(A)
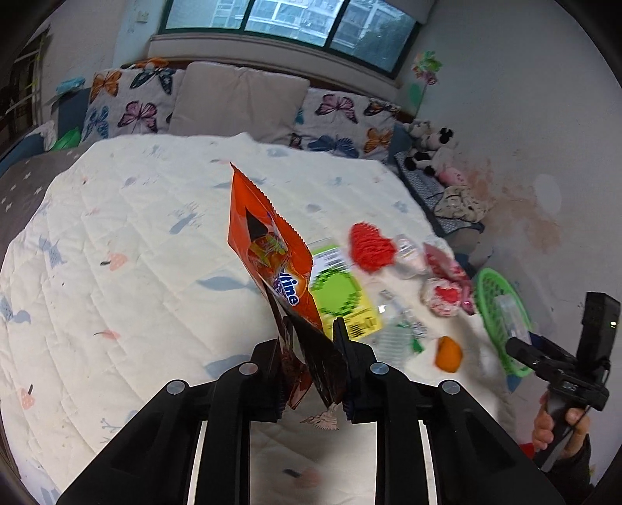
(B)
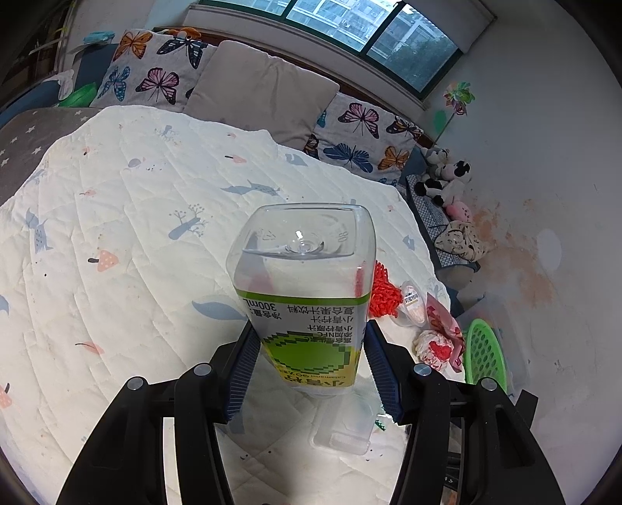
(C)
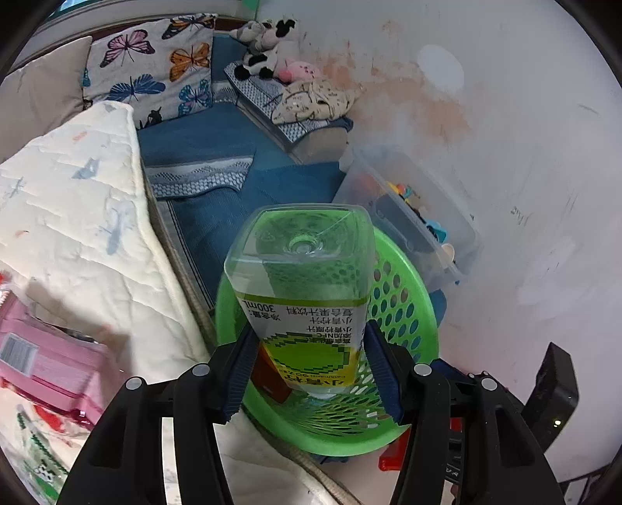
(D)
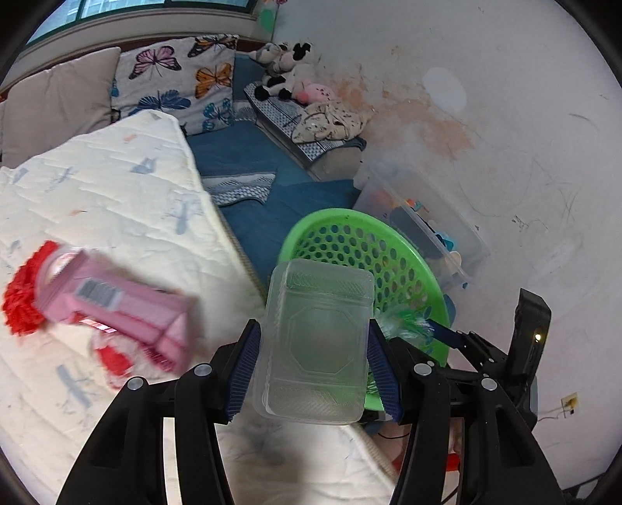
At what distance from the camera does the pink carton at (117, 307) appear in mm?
Estimated at 105 mm.
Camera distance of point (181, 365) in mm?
Maybe 125 mm.
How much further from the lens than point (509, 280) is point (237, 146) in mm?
About 252 mm.
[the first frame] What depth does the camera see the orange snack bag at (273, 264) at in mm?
The camera is 89 mm from the orange snack bag at (273, 264).
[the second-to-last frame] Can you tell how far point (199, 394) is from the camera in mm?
63 mm, roughly.
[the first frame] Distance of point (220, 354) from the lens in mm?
It's about 194 mm away.
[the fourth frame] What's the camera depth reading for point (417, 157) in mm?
It's roughly 789 mm from the lens.
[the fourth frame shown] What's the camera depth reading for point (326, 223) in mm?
Close to 324 mm.
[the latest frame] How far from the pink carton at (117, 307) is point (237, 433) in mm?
Around 125 mm.
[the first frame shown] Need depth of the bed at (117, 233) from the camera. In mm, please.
Its depth is about 229 mm.
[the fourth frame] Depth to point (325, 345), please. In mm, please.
I'd say 134 mm.
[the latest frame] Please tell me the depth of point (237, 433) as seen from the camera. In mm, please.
The depth is 143 mm.
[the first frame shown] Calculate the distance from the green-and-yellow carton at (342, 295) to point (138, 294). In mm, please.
It's about 207 mm.
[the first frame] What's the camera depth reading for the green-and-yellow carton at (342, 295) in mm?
Approximately 218 mm.
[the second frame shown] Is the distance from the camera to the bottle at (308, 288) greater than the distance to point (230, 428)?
No.
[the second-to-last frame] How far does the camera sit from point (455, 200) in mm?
Roughly 678 mm.
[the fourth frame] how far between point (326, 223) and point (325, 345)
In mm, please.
roughly 216 mm
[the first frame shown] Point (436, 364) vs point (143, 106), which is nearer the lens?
I'd say point (436, 364).
